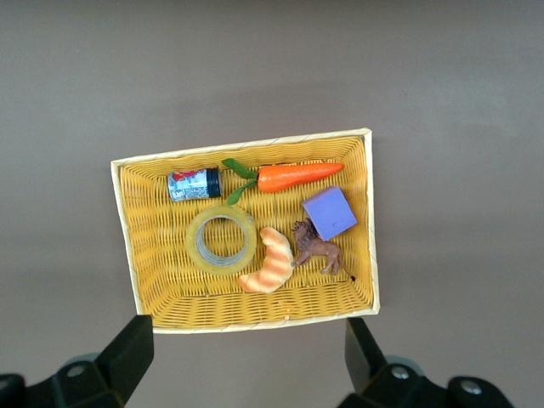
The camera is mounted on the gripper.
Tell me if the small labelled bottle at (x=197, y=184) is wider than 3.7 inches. no
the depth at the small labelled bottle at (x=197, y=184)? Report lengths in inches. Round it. approx. 20 inches
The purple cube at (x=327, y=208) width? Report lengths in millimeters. approx. 60 millimeters
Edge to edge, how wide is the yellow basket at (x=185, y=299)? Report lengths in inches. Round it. approx. 15 inches
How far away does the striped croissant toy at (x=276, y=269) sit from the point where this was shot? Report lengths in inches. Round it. approx. 21 inches
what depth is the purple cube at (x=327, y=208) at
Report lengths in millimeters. approx. 508 millimeters
